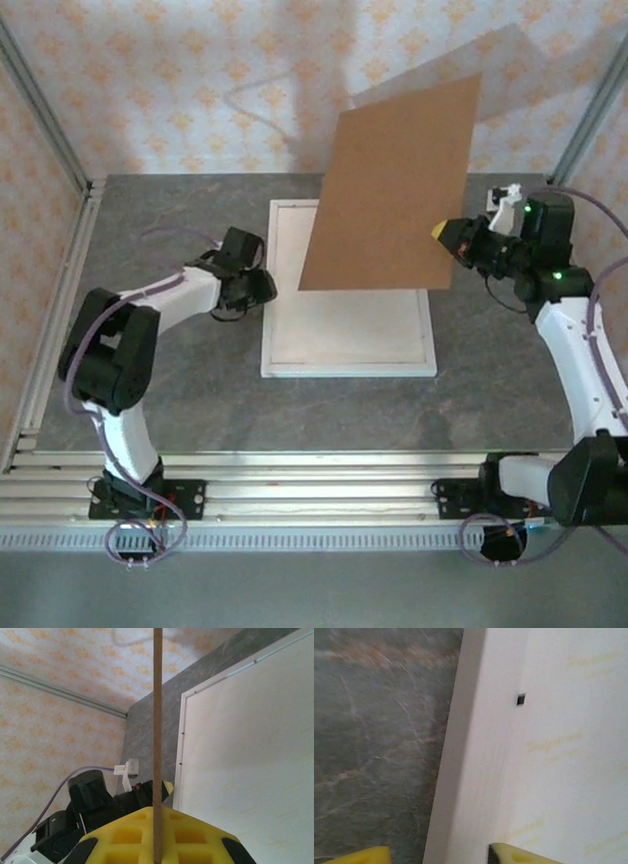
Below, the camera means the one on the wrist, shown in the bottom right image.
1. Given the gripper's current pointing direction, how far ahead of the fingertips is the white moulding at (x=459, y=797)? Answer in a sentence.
Ignoring sideways offset, the white moulding at (x=459, y=797) is ahead of the fingertips along the gripper's axis by 19 mm.
